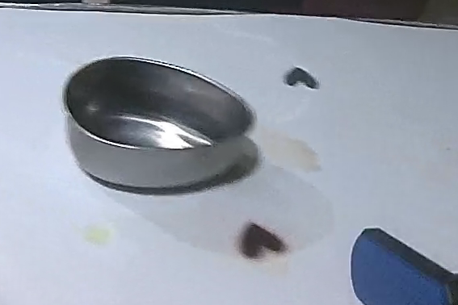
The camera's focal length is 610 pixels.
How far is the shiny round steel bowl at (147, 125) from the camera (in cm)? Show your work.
Actual span: about 11.2 cm
Edges: (69, 120), (249, 129)
Span in pixels = sqrt((249 - 69)^2 + (129 - 120)^2) = 180 px
Distance = focal length * actual span / span in pixels = 610 * 11.2 / 180 = 38.0 cm
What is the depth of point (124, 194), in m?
0.366
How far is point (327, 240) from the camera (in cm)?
35.6
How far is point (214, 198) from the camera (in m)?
0.373
